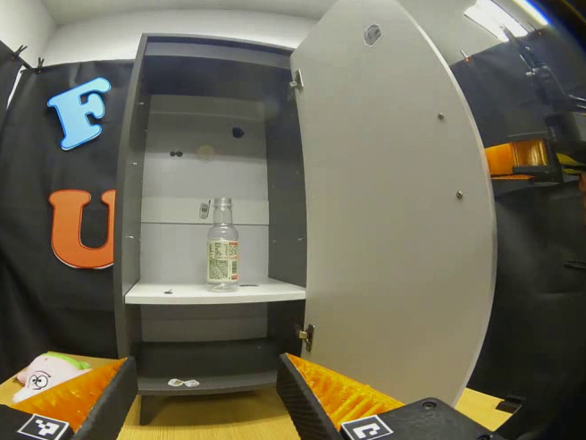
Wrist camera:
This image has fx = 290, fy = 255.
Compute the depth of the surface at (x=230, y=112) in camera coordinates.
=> About 77.3 centimetres.
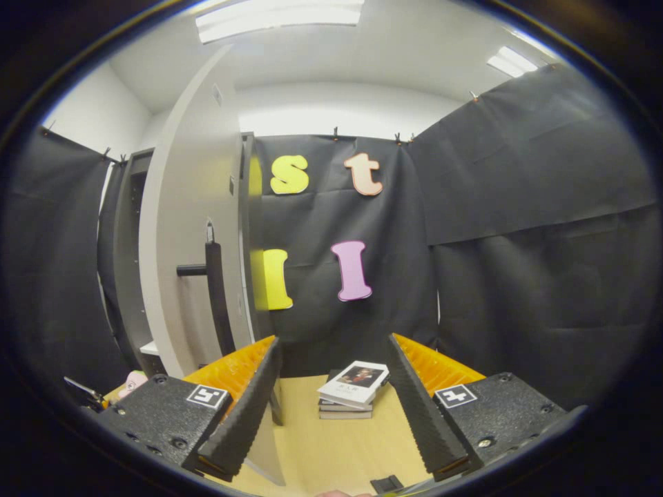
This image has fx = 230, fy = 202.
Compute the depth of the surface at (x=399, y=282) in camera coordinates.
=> About 92.9 centimetres.
